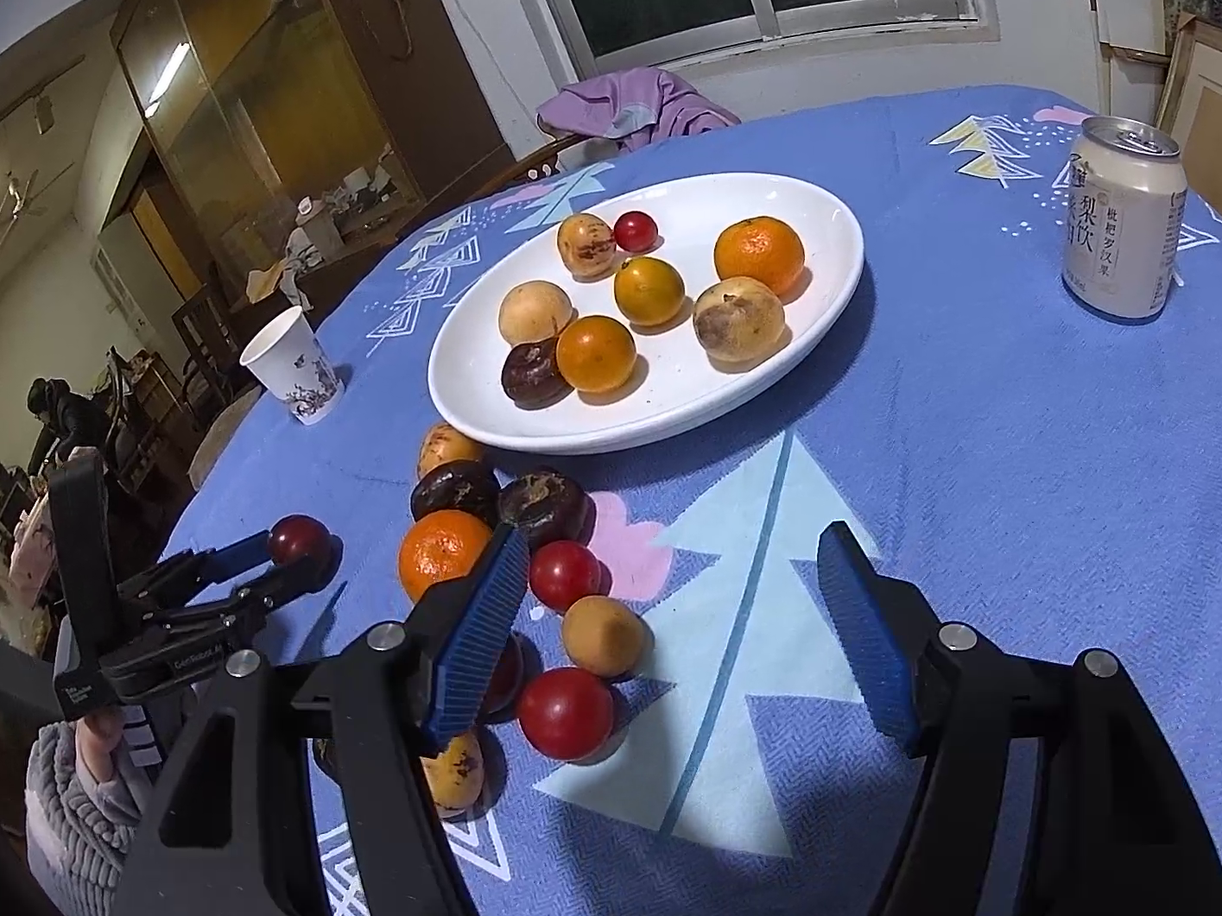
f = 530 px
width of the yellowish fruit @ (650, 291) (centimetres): 3.8
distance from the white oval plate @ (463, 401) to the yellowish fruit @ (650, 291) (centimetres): 11.6
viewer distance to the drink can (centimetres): 16.1
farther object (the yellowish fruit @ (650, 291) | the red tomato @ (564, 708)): yellowish fruit
